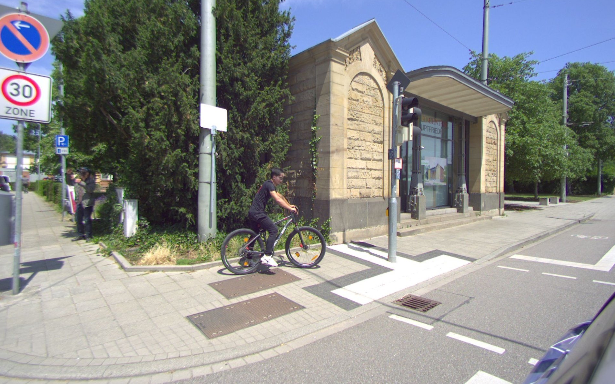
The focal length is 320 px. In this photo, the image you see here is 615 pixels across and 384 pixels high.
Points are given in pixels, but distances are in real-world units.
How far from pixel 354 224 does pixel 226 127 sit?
3.76 m

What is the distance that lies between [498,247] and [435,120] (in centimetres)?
562

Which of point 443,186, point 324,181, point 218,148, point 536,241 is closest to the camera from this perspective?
point 218,148

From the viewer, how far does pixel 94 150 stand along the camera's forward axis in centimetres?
749

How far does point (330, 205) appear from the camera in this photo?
730 cm

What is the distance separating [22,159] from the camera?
59896 millimetres

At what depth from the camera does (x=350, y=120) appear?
25.8 ft

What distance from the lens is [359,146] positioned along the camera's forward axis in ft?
26.6

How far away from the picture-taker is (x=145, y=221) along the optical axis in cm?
738

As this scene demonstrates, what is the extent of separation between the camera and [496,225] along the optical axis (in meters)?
11.0

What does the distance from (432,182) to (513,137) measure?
9.41 metres

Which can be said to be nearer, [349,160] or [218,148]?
[218,148]

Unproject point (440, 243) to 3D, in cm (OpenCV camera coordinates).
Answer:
(326, 122, 788)

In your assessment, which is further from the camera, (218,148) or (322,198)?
(322,198)

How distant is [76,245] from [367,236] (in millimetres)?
6555

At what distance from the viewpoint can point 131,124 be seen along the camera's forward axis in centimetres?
581

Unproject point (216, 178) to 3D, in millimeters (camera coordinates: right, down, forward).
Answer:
(-1969, -294, 6909)

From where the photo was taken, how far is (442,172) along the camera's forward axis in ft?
39.9

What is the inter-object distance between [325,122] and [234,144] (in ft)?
6.97

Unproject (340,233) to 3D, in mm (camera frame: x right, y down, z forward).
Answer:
(763, 923, 7476)

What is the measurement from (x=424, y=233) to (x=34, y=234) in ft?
33.2

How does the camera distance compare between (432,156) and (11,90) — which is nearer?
(11,90)

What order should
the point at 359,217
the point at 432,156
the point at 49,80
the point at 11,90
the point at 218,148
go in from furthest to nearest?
1. the point at 432,156
2. the point at 359,217
3. the point at 218,148
4. the point at 49,80
5. the point at 11,90
